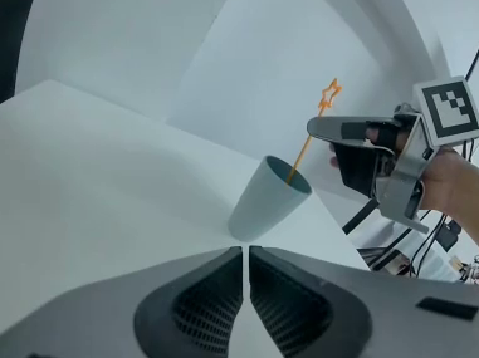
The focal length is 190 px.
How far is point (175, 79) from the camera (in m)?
0.389
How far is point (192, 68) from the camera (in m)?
0.543
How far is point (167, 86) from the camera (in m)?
0.393
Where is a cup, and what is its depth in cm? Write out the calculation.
Location: (268, 199)
Endpoints: (248, 186), (281, 219)
Apparent size = √((281 − 248)² + (219 − 186)²) = 47 px
Physical size ≈ 6.1 cm
Depth = focal length × physical size / apparent size = 190 × 6.1 / 47 = 24.7 cm
